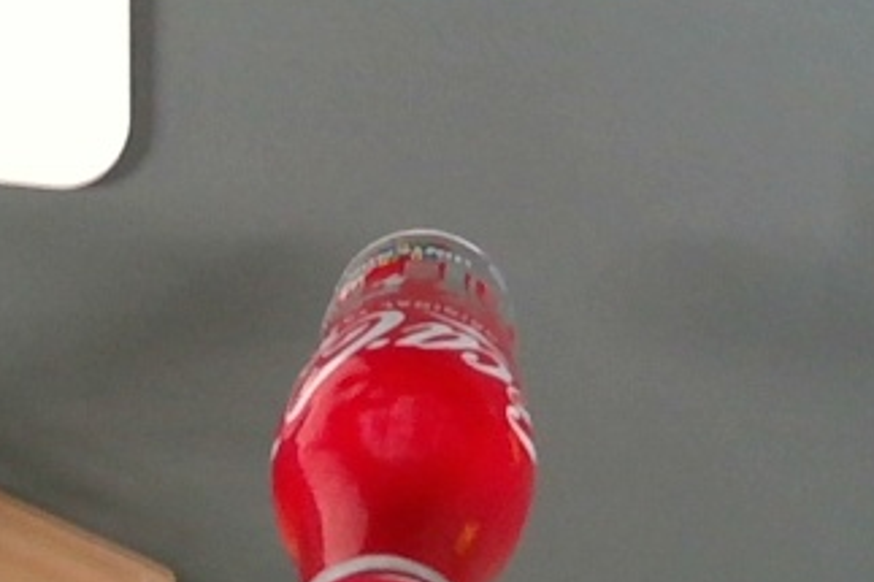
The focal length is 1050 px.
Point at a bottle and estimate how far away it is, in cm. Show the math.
Position in the image: (407, 445)
Endpoints: (280, 523), (523, 523)
Size in the image = 523 - 280 = 243 px
Actual size ≈ 4.3 cm
Depth = focal length · actual size / size in the image = 1050 · 4.3 / 243 = 18.6 cm
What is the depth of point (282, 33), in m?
0.46
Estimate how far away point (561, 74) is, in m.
0.46
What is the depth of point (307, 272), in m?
0.49
